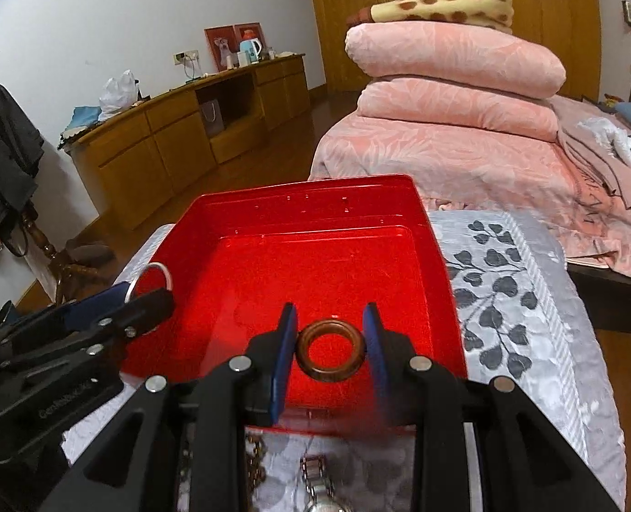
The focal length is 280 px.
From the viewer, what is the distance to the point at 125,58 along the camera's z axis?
123.1 cm

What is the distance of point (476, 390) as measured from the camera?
2.56 inches

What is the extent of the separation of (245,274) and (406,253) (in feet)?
0.568

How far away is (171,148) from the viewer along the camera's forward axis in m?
1.415

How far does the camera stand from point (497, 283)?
22.6cm

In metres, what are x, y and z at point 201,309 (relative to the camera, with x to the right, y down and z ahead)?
(-0.119, 0.056, 0.273)

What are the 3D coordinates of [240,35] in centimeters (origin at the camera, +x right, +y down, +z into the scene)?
(-75.4, -207.8, 199.4)

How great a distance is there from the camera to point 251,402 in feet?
0.221

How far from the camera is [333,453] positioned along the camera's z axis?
0.155 meters

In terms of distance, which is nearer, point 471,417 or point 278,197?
point 471,417

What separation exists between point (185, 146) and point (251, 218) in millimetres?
1508

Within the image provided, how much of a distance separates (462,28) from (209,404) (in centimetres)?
88.2

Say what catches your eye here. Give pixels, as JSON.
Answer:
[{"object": "brown ring", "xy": [330, 350]}, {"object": "metal wristwatch", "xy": [322, 501]}]

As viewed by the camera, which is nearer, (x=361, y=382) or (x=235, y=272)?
(x=361, y=382)

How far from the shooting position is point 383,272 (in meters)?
0.270

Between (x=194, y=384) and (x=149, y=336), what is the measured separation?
0.193m

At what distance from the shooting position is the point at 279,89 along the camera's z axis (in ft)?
6.856

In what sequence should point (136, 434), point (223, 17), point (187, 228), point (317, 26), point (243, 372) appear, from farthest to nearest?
point (317, 26)
point (223, 17)
point (187, 228)
point (243, 372)
point (136, 434)
